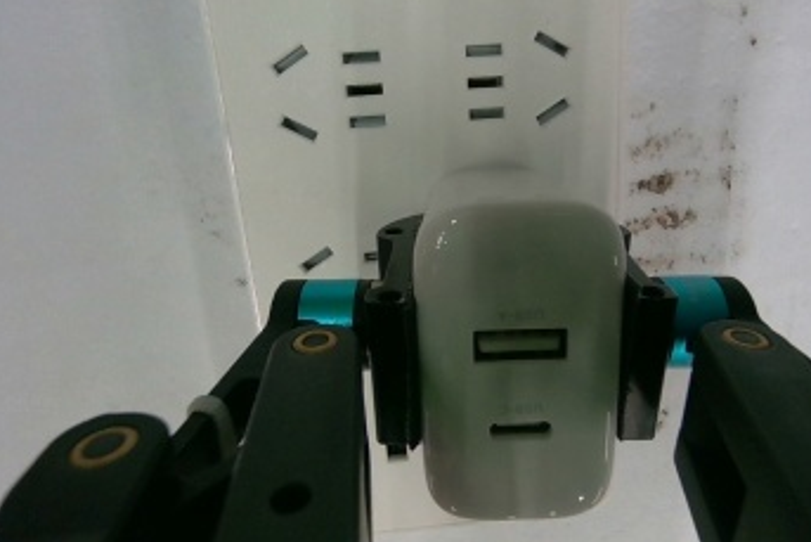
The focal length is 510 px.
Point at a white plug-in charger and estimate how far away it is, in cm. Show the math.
Position in the image: (521, 254)
Edge pixels: (419, 343), (618, 343)
Size in pixels = 618 - 419 = 199 px
True size ≈ 3.2 cm
Distance from the camera = focal length * true size / size in pixels = 510 * 3.2 / 199 = 8.2 cm
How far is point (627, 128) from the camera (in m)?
0.139
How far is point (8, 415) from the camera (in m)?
0.148
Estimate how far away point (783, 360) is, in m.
0.070
